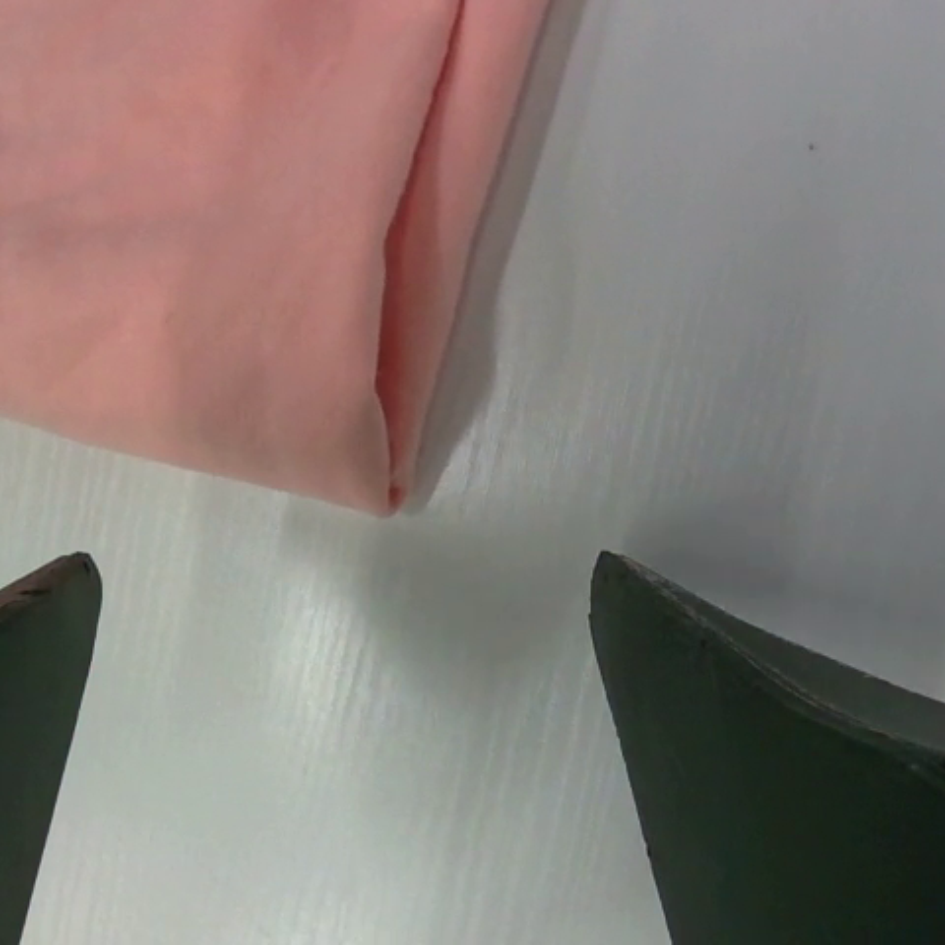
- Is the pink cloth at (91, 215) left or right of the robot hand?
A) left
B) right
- A)
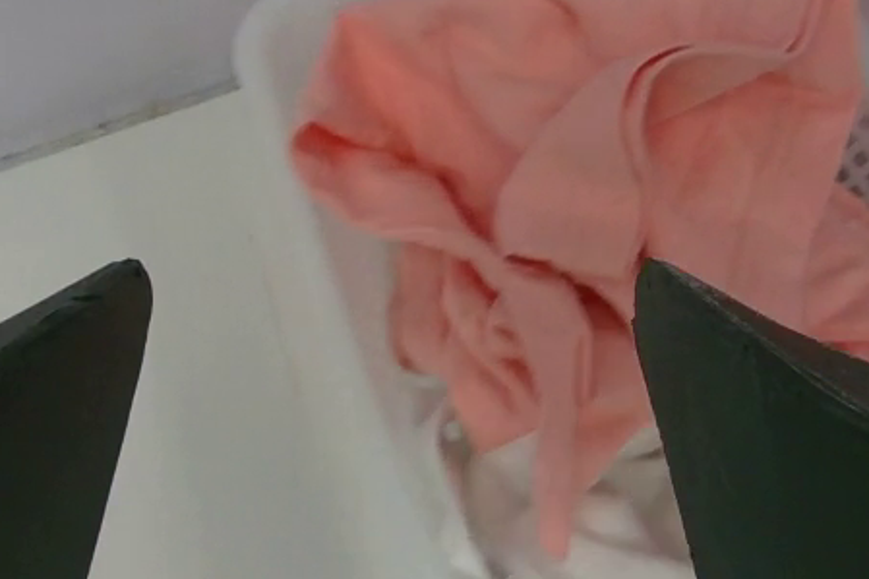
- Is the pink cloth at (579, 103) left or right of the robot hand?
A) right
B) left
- A)
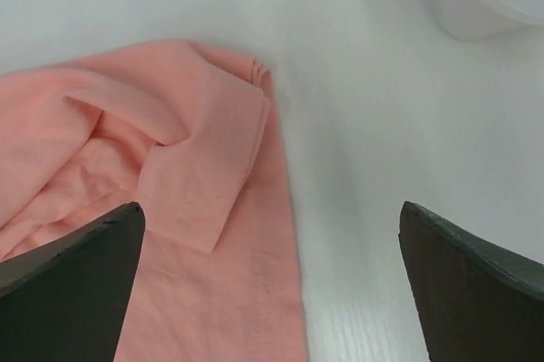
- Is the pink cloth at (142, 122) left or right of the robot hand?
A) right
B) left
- B)
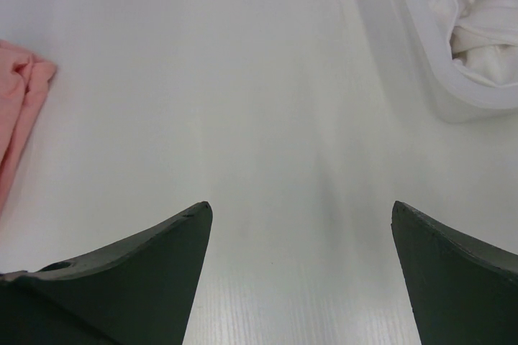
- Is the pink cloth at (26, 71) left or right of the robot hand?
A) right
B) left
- B)
